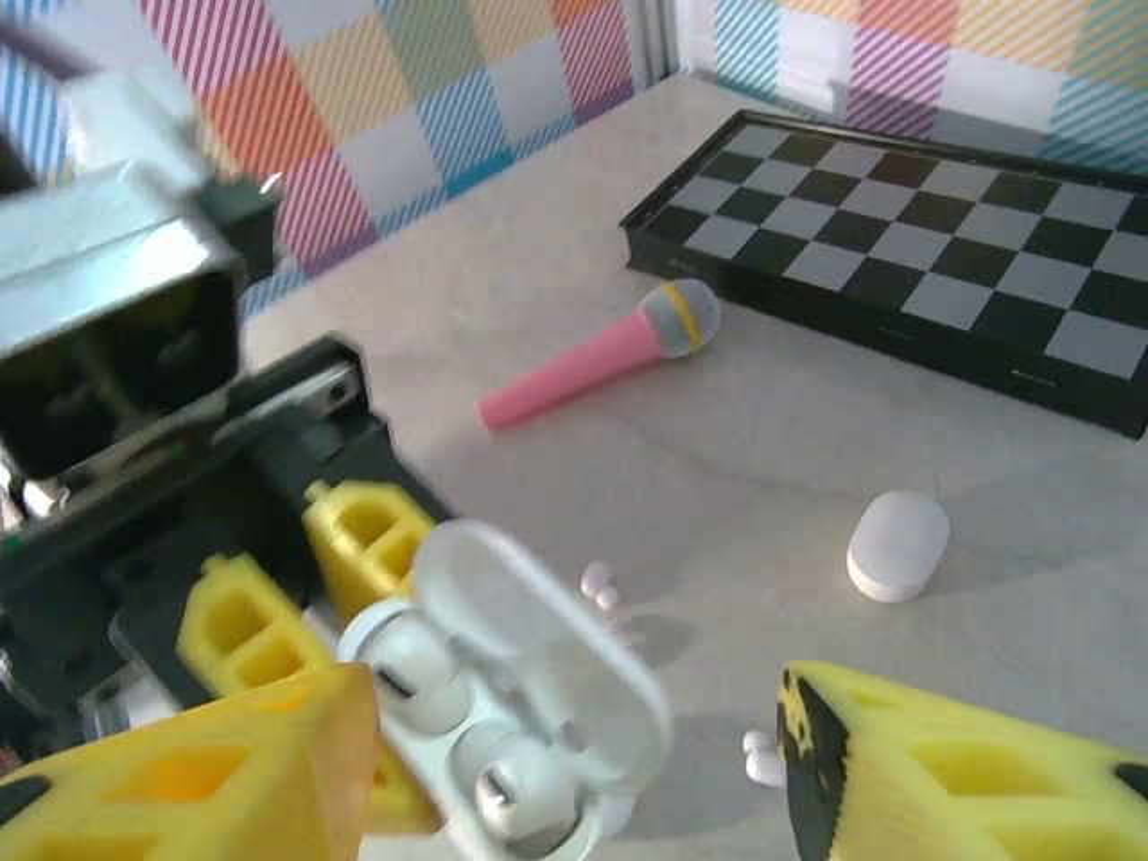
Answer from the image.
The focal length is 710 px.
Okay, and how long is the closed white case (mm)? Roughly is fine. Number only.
62
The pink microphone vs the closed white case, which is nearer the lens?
closed white case
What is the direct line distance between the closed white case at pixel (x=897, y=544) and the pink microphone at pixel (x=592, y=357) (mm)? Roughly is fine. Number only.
221
